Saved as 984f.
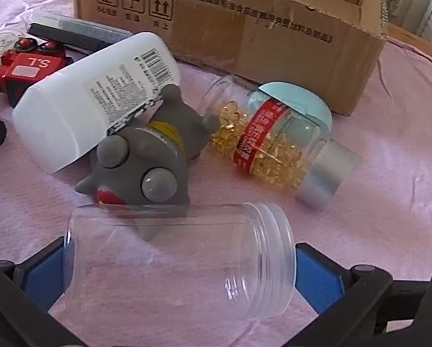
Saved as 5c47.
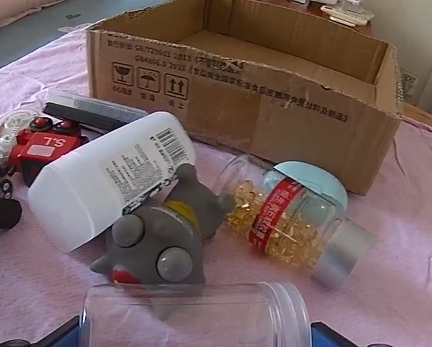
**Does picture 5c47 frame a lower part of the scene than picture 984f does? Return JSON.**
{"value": "no"}

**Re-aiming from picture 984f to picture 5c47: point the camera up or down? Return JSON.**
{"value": "up"}

